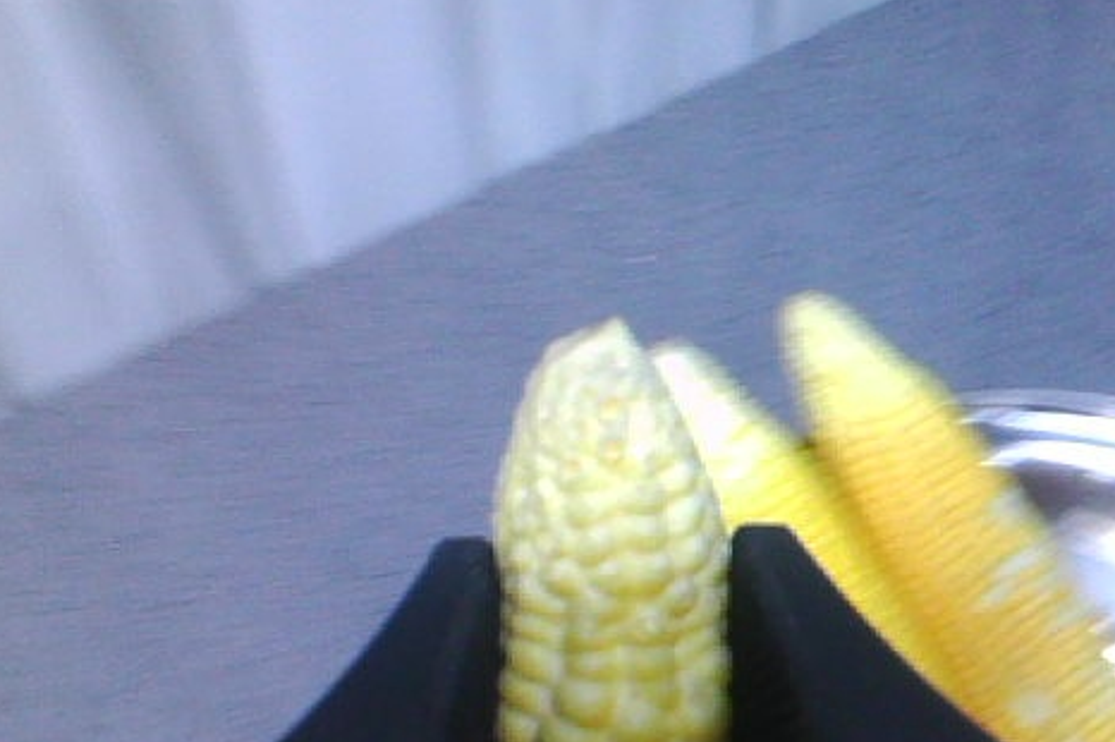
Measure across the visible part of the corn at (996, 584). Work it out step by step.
Real span ~ 3.9 cm
Opposite edges: (928, 629), (1053, 549)
Apparent span = sqrt((1053 - 928)**2 + (629 - 549)**2) = 148 px
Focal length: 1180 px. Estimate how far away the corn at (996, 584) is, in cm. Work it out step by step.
Distance = focal length * real span / apparent span = 1180 * 3.9 / 148 = 31.1 cm
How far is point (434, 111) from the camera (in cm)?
58.4
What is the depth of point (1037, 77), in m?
0.693
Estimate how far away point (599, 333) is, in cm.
13.0
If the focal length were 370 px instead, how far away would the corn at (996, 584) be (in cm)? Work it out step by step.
Distance = focal length * real span / apparent span = 370 * 3.9 / 148 = 9.8 cm
